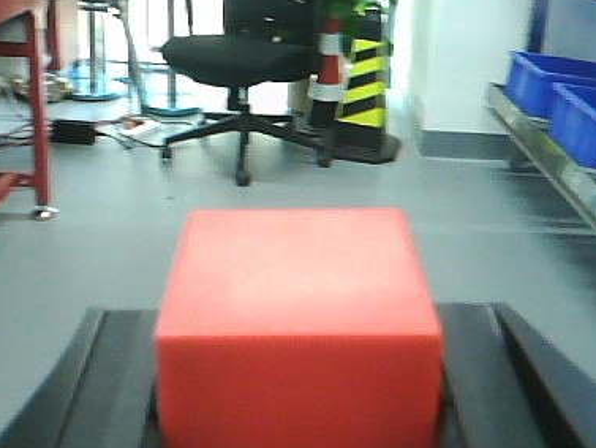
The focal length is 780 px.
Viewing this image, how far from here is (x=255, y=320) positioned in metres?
0.091

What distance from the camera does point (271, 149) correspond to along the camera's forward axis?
3314 mm

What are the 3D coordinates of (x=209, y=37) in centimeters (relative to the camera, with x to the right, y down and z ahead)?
(-35.4, -74.8, 307.0)

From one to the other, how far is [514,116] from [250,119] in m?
1.053

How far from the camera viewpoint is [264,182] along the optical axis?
296.8 cm

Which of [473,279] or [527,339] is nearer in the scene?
[527,339]

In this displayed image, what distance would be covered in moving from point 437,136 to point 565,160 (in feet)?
3.792

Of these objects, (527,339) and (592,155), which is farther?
(592,155)

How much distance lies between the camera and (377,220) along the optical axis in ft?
0.362

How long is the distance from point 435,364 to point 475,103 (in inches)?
125.63

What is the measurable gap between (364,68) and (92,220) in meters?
1.270

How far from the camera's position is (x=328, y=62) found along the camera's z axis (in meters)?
3.389

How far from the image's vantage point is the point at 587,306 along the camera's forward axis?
7.284 ft

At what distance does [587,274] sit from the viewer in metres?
2.400

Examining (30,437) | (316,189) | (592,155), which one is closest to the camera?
(30,437)

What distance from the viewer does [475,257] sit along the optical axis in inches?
96.97

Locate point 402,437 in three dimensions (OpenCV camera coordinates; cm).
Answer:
(1.2, 2.4, 9.4)

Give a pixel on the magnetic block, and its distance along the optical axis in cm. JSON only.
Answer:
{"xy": [299, 379], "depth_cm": 10.0}
